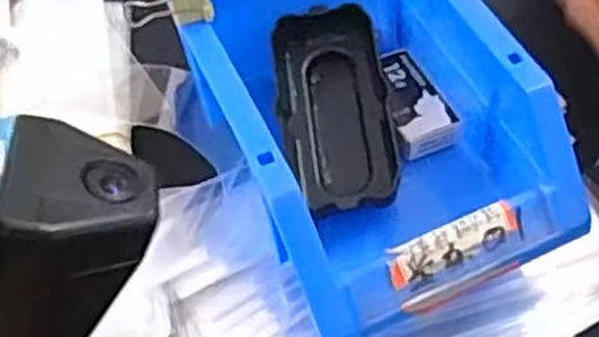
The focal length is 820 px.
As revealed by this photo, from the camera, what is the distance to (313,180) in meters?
0.392

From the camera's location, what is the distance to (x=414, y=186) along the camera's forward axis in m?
0.393

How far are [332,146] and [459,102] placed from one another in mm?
66

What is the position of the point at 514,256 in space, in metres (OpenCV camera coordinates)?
(0.088, 0.036, 0.336)

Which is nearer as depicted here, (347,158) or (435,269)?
(435,269)

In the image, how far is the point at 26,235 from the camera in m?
0.154

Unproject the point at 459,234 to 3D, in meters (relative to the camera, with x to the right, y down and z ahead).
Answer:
(0.065, 0.027, 0.331)

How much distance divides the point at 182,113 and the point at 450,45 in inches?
5.03

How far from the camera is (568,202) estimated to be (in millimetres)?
338

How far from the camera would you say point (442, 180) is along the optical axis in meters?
0.397

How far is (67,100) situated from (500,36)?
22.1 cm

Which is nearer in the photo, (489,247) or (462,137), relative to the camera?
(489,247)

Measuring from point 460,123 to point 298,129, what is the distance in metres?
0.080

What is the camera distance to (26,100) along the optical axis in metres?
0.428

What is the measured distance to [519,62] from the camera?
1.100 feet

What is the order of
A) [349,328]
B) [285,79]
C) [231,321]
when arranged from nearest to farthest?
[349,328] → [231,321] → [285,79]

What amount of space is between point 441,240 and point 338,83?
12.6 centimetres

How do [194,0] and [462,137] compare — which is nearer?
[194,0]

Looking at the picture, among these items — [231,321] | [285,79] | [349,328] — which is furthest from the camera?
[285,79]

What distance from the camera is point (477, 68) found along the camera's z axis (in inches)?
14.21

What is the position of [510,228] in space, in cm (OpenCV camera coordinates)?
(8.7, 2.5, 33.4)

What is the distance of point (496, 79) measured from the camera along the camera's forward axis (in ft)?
1.144

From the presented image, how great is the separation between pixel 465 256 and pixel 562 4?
0.569ft
